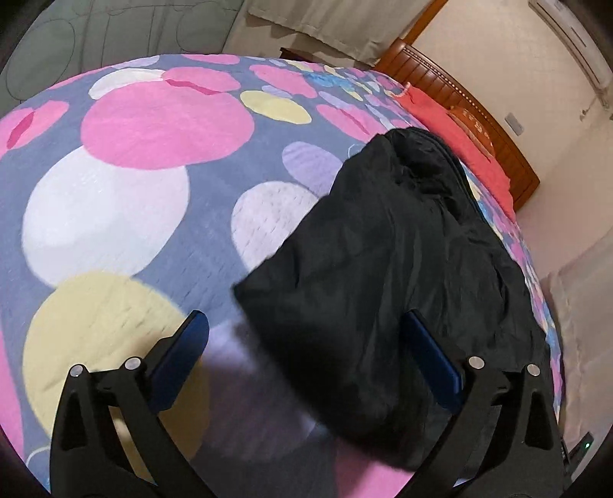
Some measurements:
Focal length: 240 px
the spot at (446, 80) depth	1057 mm
range offset the spot at (315, 64) behind the spot at (230, 73)	322 mm
distance between the spot at (230, 73) and the spot at (233, 155)	232 mm
3D dist the spot at (446, 80) to the spot at (378, 213)	1659 mm
distance from the spot at (497, 152) to the spot at (308, 108)	1584 mm
